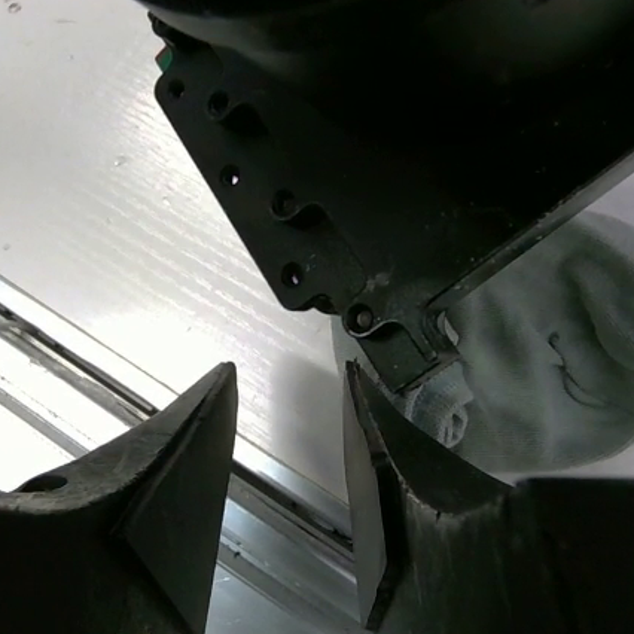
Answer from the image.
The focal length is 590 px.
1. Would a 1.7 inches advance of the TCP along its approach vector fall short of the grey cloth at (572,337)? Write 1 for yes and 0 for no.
0
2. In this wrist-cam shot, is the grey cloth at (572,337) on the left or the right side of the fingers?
right
